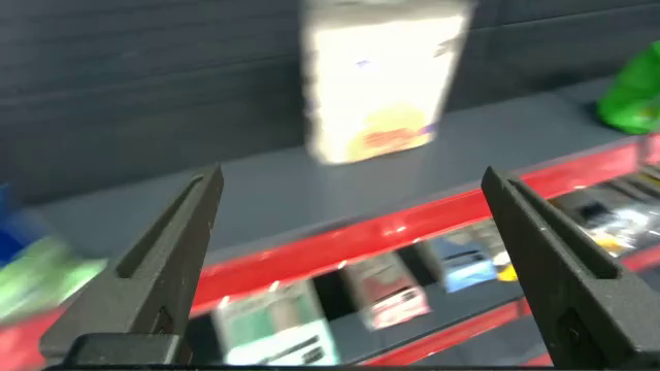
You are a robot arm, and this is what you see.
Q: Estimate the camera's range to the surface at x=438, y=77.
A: I'd estimate 36.0 cm.
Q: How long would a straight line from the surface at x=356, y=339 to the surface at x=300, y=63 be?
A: The distance is about 53.1 cm.
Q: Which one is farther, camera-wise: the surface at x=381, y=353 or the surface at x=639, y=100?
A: The surface at x=381, y=353 is the more distant one.
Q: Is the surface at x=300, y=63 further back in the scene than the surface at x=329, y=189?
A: yes
